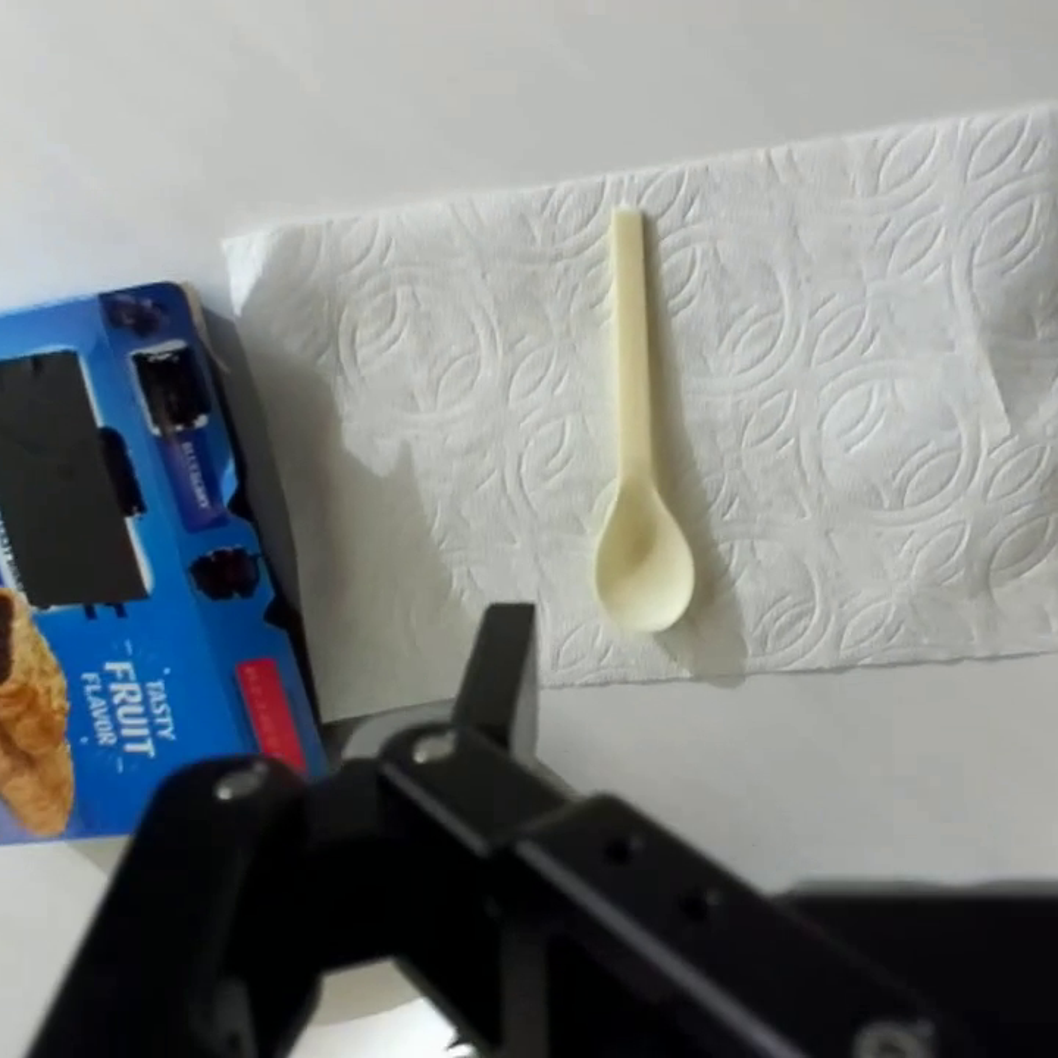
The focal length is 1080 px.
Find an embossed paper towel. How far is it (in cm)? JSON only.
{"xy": [855, 252], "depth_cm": 34.4}
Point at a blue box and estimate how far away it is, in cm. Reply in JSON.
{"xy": [6, 443], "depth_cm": 36.6}
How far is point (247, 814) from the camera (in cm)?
10.2
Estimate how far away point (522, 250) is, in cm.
36.1
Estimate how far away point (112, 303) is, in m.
0.348
